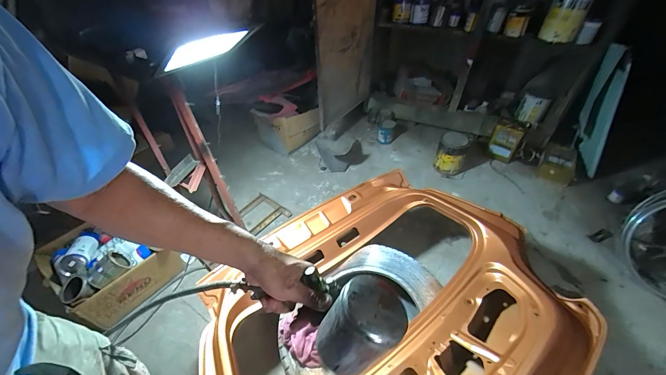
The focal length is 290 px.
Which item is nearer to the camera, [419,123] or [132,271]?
[132,271]

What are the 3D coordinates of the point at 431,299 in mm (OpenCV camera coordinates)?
(349, 398, 1033)

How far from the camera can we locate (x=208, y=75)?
5.934ft

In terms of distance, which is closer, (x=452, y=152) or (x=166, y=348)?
(x=166, y=348)

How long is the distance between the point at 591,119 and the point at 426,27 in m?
1.130

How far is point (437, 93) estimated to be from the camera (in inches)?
81.36

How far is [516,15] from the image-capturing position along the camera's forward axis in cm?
157.0

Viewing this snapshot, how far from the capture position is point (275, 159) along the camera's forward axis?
6.016 ft

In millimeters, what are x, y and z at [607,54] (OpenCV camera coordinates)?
(1500, -724, 1583)

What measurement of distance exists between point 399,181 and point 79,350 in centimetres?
113.5

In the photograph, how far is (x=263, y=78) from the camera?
1.843 metres

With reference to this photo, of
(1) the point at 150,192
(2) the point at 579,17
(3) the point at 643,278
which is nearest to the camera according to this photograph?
(1) the point at 150,192

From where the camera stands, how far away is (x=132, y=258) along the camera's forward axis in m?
1.131

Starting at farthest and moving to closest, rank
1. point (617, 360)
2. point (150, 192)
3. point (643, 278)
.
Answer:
1. point (643, 278)
2. point (617, 360)
3. point (150, 192)

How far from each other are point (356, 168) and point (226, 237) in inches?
57.08

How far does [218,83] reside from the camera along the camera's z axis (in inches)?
76.74

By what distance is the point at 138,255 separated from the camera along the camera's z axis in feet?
3.734

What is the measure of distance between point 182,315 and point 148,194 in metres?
1.016

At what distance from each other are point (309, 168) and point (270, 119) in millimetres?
373

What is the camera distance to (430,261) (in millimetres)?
1367

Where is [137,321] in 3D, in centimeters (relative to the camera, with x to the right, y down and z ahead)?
(-78.4, 53.7, 116.4)

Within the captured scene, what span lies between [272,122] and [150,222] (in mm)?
1383

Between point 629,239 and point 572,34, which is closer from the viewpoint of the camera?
point 629,239
